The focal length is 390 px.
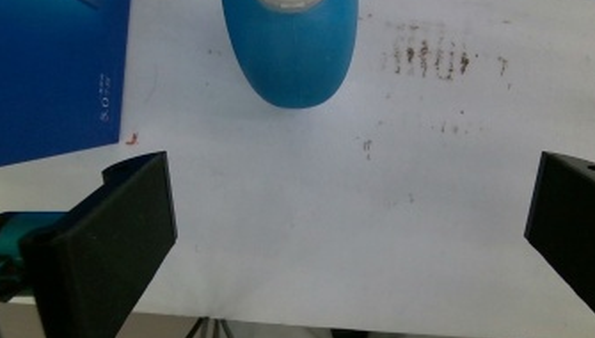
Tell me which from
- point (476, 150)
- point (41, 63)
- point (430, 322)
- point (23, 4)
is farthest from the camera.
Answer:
point (430, 322)

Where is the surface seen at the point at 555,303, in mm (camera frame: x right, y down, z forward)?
(235, 123, 341)

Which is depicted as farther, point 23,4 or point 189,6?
point 189,6

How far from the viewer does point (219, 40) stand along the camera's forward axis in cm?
30.1

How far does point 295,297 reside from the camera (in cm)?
33.7

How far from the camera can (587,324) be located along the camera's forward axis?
0.345 metres

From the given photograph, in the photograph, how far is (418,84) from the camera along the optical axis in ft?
1.012

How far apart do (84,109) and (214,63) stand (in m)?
0.098

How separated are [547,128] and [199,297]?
0.330 metres

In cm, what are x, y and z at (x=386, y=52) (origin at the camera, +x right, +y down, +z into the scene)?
(7.2, -9.3, 30.4)

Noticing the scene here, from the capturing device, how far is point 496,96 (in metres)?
0.311

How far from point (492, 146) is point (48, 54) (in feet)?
1.051

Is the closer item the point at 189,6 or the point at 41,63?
the point at 41,63

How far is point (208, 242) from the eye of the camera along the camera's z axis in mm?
328

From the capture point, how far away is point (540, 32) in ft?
0.993

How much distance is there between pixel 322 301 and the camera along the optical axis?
338 millimetres

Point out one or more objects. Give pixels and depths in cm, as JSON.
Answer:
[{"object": "bottle", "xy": [290, 29], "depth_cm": 13.2}, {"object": "blue box", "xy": [23, 52], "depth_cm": 19.2}]

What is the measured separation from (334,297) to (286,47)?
0.256 m
